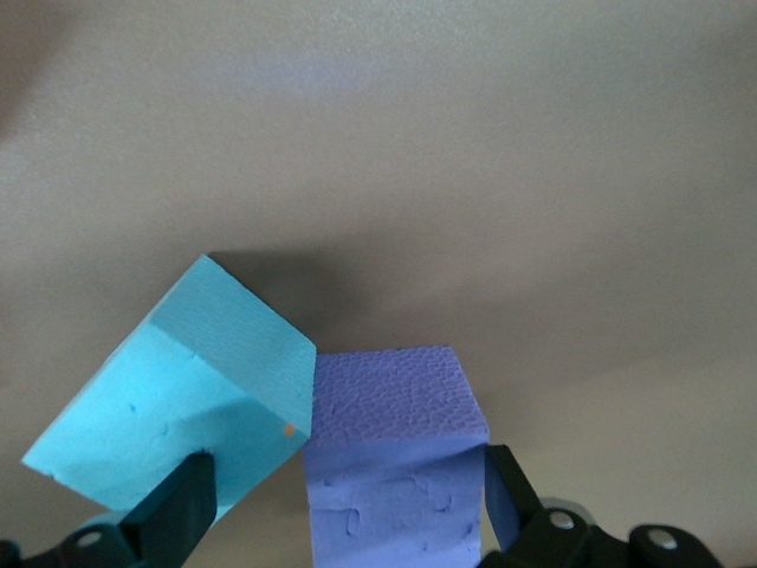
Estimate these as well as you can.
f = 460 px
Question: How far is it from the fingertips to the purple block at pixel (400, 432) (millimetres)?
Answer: Approximately 28 mm

